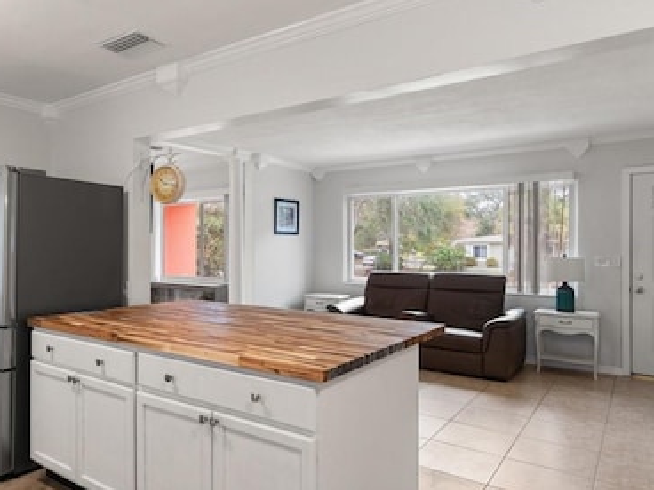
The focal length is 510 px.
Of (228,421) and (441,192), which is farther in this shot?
(441,192)

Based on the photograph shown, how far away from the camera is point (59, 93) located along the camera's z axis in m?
3.38

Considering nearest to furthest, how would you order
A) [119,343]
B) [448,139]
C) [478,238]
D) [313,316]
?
[119,343] → [313,316] → [448,139] → [478,238]

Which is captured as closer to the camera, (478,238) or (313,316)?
(313,316)

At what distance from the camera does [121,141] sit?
3.28 m

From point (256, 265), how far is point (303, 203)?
4.64ft

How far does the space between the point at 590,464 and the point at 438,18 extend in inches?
109

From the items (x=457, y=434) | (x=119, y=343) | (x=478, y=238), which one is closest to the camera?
(x=119, y=343)

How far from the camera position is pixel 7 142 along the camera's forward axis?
11.3ft

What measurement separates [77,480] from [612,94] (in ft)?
14.4

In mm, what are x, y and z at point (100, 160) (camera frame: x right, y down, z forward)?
(-1636, -613, 3419)

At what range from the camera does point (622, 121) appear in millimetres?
5133

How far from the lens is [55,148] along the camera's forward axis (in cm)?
373

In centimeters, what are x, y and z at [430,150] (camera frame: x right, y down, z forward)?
(113, -110, 617)

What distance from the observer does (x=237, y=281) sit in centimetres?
531

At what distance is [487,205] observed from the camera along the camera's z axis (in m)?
6.53

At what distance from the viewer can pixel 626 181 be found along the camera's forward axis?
575cm

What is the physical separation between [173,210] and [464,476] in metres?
5.49

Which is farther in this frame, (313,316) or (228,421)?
(313,316)

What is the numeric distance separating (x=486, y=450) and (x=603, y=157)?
3.69 metres

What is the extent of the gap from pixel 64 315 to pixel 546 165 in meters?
5.26

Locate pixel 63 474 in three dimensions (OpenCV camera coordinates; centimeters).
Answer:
(-133, 117, 236)

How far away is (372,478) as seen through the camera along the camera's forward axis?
6.41 ft
